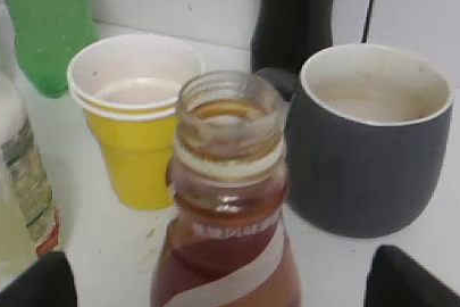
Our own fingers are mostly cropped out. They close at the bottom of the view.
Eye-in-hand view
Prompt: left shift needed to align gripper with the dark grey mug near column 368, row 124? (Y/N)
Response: N

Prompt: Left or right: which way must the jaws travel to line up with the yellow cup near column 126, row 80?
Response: Left

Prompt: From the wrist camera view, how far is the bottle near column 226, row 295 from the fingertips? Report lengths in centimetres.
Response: 5.0 centimetres

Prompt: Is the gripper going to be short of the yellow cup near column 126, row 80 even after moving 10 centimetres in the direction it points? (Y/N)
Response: Y

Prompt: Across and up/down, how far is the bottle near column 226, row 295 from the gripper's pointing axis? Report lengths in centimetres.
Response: 0.1 centimetres right, 2.9 centimetres down

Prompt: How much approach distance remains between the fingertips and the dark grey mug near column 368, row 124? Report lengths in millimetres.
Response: 142 millimetres

